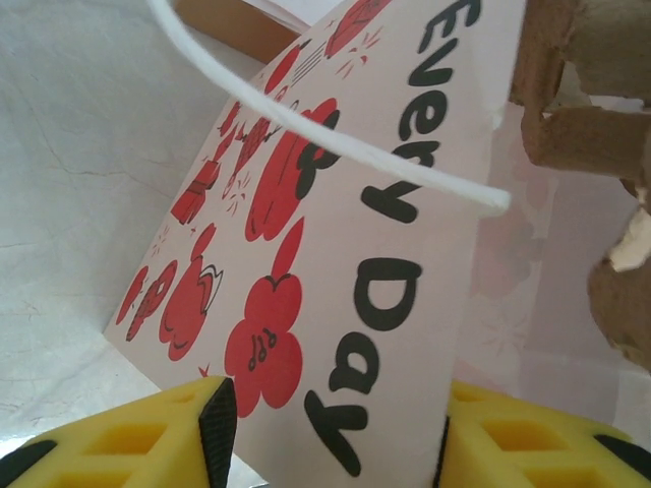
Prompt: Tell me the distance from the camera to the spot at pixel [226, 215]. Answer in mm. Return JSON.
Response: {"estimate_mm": 188}

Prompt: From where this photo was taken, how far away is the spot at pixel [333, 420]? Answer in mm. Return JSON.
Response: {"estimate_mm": 81}

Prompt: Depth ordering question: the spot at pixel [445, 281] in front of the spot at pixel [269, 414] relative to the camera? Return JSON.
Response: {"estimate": true}

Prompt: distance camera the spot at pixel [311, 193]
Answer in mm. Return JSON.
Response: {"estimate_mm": 126}

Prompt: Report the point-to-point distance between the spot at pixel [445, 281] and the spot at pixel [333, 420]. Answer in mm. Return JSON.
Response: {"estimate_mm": 36}

